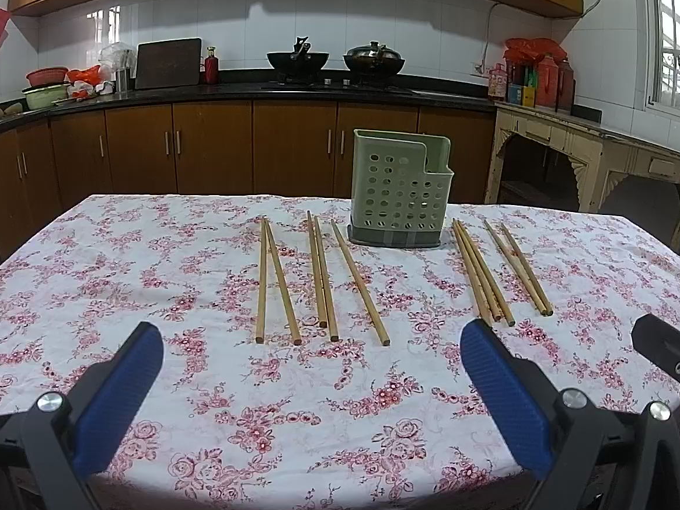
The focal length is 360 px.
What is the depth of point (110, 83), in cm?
187.6
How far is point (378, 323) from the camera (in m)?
0.33
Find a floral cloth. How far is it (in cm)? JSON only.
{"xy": [352, 441], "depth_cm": 21.0}
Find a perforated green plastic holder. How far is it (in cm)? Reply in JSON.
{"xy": [401, 183], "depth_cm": 44.3}
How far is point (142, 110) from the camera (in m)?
1.50
